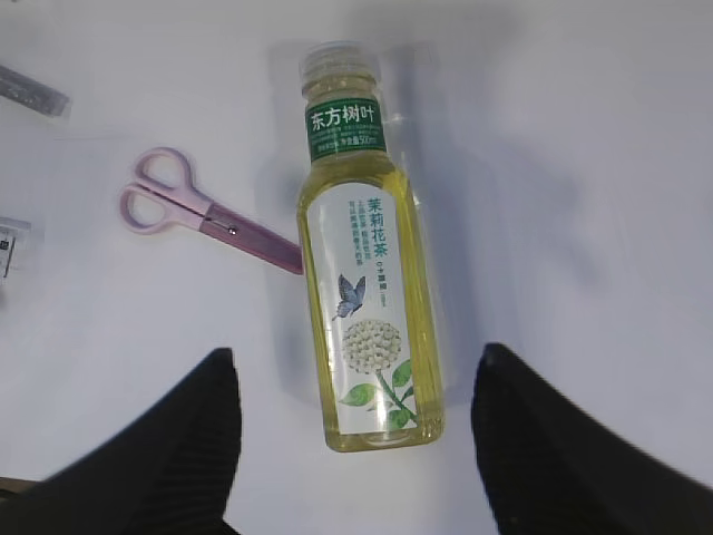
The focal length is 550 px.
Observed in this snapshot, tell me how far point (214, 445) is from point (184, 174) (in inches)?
10.07

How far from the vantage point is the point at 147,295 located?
33.1cm

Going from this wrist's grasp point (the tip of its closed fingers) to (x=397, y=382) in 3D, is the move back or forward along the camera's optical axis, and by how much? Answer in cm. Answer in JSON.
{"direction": "forward", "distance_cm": 13.4}

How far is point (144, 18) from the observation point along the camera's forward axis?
33.9cm

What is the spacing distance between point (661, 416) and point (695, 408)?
19 mm

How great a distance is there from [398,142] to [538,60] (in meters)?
0.09

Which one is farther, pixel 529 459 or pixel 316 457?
pixel 316 457

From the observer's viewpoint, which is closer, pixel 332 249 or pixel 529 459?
pixel 529 459

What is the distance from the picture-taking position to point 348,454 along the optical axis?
0.32 m

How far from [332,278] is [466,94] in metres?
0.14

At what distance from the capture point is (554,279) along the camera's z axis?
312 mm

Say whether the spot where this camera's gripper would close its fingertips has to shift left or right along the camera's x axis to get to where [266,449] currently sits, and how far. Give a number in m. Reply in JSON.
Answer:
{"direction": "left", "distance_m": 0.053}

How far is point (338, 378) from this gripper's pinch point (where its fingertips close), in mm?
144

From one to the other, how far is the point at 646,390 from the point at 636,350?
0.02 metres

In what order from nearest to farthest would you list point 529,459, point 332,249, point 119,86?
point 529,459 < point 332,249 < point 119,86

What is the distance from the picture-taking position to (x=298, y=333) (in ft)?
1.06

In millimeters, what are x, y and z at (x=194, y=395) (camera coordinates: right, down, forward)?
(-28, 25, 95)

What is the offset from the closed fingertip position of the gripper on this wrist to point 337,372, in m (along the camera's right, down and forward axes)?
(-0.009, 0.034, 0.139)

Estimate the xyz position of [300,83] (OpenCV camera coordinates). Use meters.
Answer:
(-0.035, -0.099, 0.329)

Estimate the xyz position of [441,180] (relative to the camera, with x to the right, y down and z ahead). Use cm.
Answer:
(4.9, -3.9, 32.0)

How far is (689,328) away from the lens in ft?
1.00

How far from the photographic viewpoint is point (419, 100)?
1.059 ft

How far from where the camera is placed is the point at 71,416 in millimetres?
332

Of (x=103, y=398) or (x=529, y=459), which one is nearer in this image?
(x=529, y=459)

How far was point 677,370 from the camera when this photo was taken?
0.30 m

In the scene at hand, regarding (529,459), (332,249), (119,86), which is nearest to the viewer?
(529,459)
